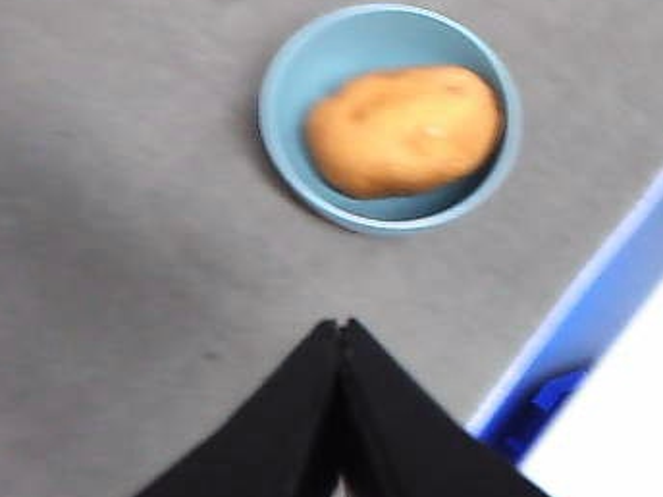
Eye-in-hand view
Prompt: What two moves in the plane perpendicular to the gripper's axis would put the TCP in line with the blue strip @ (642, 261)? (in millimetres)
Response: Right 152 mm, down 125 mm

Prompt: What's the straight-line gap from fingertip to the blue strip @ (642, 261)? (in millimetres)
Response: 352 mm

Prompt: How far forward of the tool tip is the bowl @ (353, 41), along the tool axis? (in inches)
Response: 13.3 in

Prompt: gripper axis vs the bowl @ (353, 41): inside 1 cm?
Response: No

